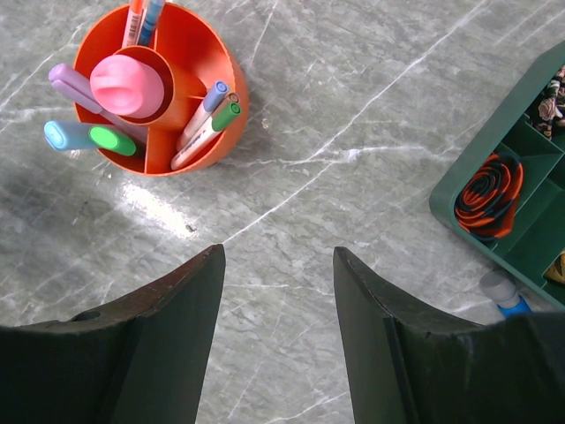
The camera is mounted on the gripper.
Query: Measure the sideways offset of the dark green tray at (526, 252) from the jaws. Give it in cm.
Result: Right: 25.9 cm.
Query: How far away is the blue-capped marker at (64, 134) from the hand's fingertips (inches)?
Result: 8.4 in.
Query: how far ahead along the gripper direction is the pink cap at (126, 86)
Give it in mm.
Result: 138 mm.
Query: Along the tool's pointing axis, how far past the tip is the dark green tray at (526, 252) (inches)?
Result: 4.8 in.
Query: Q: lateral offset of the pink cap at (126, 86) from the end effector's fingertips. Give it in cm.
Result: Left: 10.9 cm.
